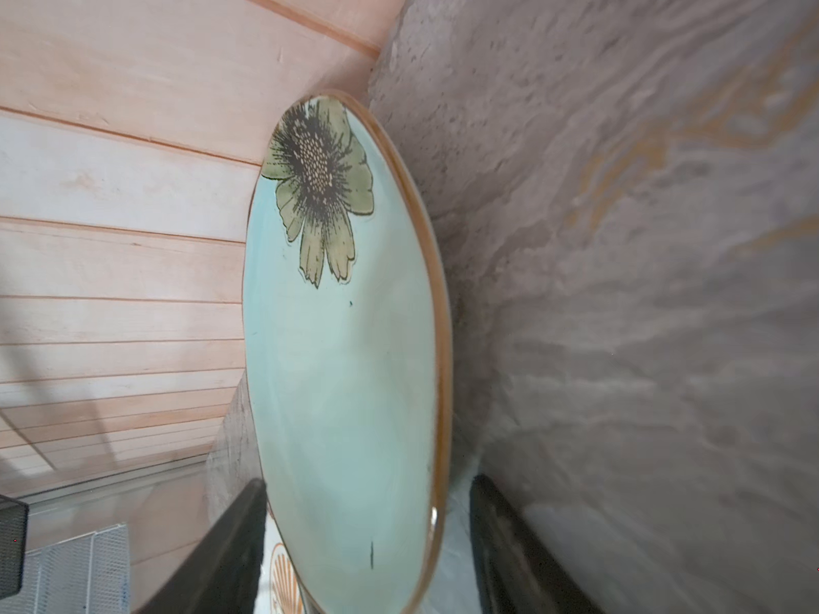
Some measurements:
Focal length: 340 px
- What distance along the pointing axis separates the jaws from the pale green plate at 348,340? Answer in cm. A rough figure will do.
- Roughly 6 cm
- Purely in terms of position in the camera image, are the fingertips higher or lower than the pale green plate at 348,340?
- Lower
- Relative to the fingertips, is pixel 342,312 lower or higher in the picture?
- Higher
